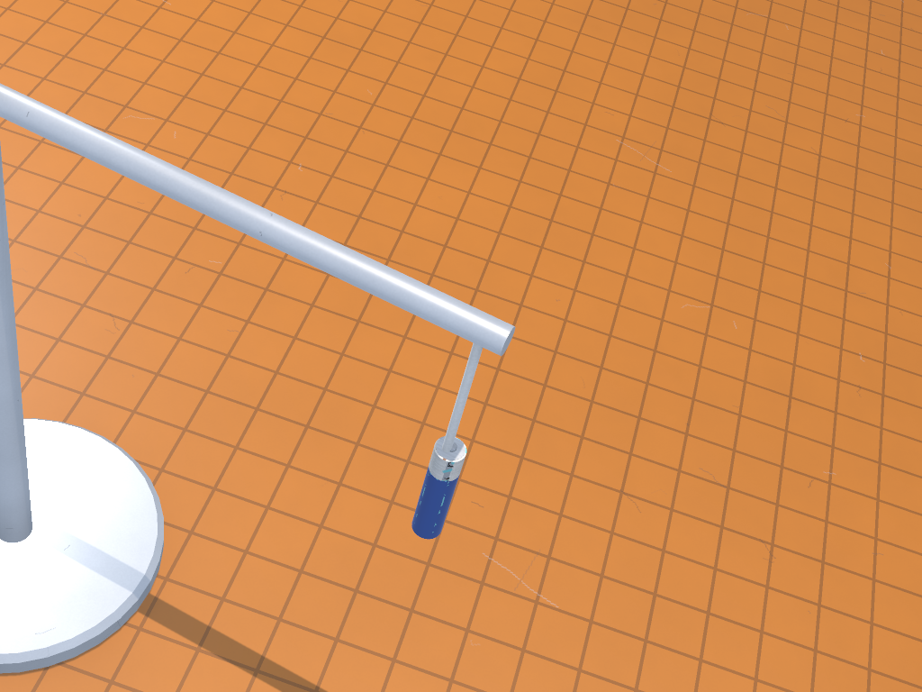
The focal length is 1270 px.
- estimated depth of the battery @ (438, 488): 41 centimeters
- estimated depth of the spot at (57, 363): 65 centimeters
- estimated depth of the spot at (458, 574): 61 centimeters
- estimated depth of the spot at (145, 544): 58 centimeters
